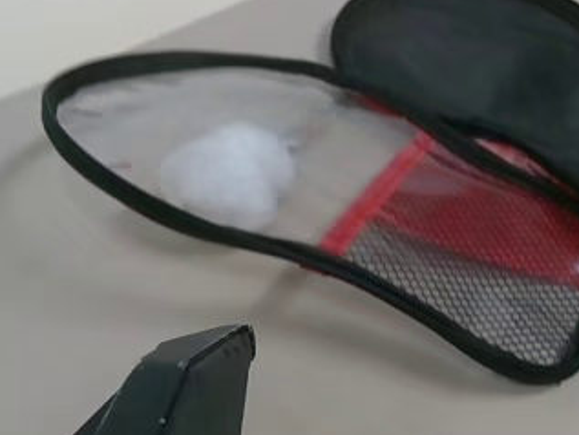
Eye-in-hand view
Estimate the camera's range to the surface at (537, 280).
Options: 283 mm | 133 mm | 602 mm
283 mm
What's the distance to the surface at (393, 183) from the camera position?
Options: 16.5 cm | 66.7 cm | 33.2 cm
33.2 cm
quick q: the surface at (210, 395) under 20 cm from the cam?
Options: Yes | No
Yes
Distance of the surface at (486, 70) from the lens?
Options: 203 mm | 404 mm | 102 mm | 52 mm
404 mm
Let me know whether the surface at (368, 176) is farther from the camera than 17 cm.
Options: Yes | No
Yes
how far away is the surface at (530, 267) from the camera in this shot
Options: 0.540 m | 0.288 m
0.288 m
